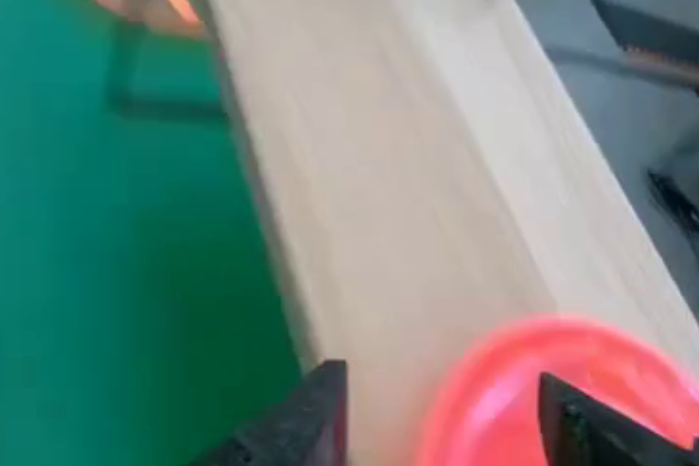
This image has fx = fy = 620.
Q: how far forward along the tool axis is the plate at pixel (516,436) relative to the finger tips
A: About 56 mm.
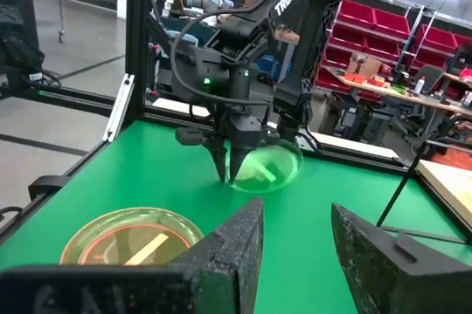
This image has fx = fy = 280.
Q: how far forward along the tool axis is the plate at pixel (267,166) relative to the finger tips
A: About 410 mm.
